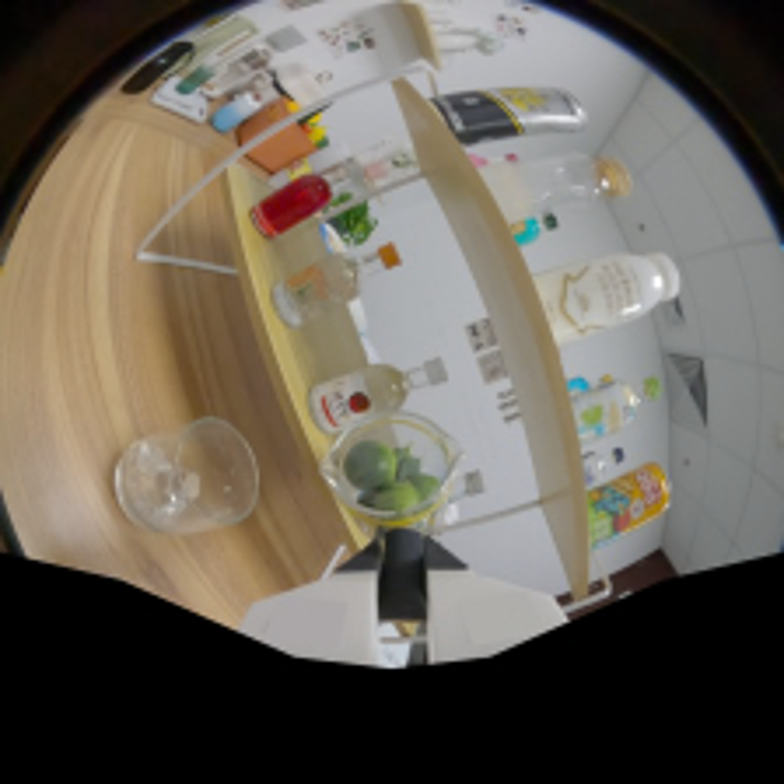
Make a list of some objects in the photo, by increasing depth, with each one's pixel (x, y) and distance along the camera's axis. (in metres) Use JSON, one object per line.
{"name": "white bottle", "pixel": [596, 295], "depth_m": 0.159}
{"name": "clear glass bottle", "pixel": [523, 190], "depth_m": 0.160}
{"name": "clear glass bottle", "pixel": [603, 411], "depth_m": 0.177}
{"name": "clear glass cup", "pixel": [201, 474], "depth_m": 0.182}
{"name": "wooden shelf", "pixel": [523, 330], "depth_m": 0.192}
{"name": "clear glass bottle", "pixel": [337, 278], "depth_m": 0.198}
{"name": "red bottle", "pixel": [299, 201], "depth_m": 0.198}
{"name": "clear glass bottle", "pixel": [337, 404], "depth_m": 0.208}
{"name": "brown box", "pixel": [292, 145], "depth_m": 0.515}
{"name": "green plant", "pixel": [355, 225], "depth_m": 1.258}

